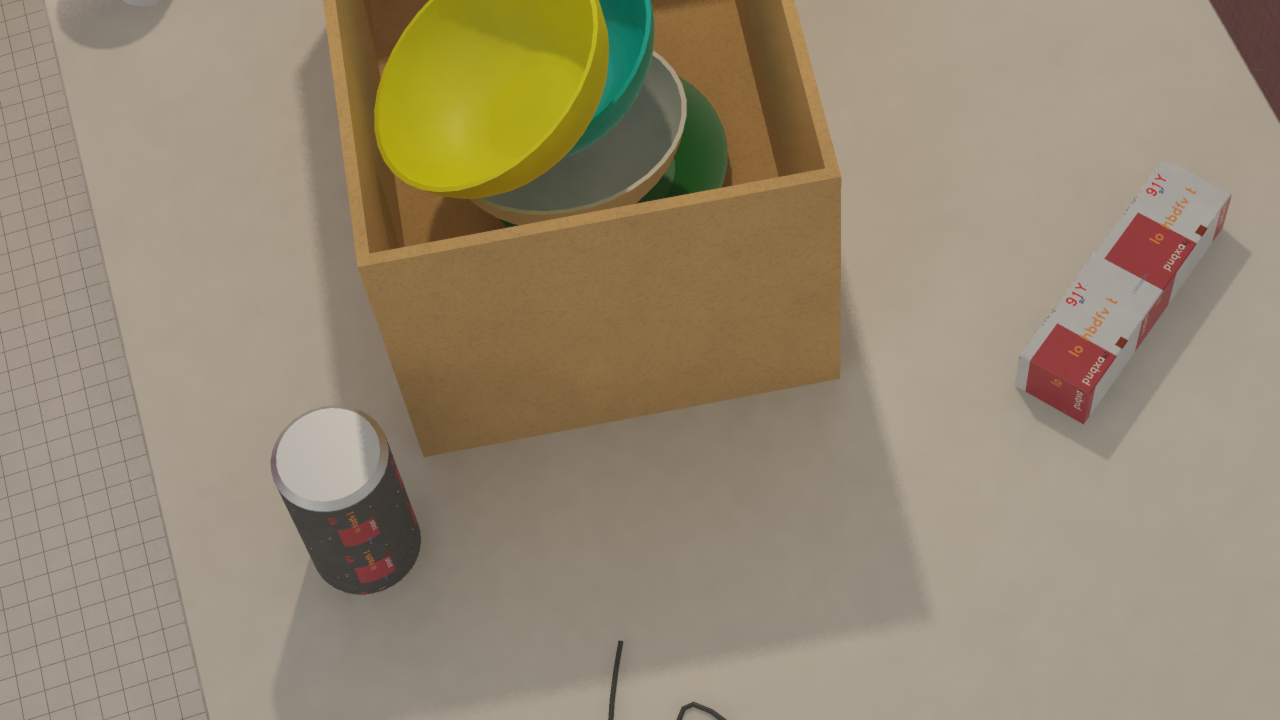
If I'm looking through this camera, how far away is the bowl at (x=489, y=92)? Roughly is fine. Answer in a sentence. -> The depth of the bowl at (x=489, y=92) is 1.3 meters.
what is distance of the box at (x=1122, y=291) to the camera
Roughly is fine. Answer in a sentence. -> Judging by eye, the box at (x=1122, y=291) is 1.3 meters from the camera.
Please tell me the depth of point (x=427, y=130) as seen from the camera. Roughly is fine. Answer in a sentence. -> Point (x=427, y=130) appears at a camera distance of 1.3 meters.
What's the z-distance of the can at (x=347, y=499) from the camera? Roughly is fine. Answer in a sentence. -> The can at (x=347, y=499) is at a depth of 1.2 meters.
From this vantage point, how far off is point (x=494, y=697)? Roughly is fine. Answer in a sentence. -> Looking through the camera, point (x=494, y=697) is about 1.3 meters away.
